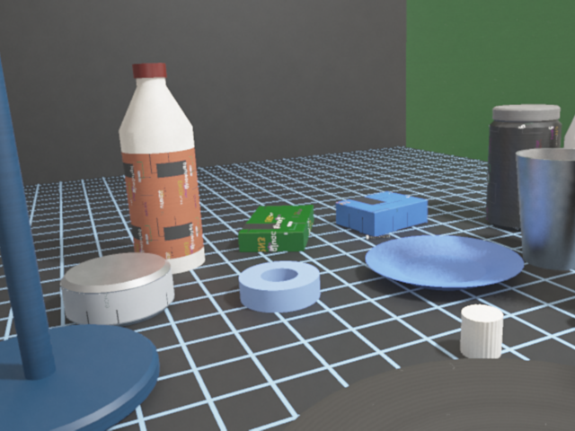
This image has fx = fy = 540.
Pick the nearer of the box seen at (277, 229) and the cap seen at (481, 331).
cap
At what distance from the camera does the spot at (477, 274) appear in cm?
46.9
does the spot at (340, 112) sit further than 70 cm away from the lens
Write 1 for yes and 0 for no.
1
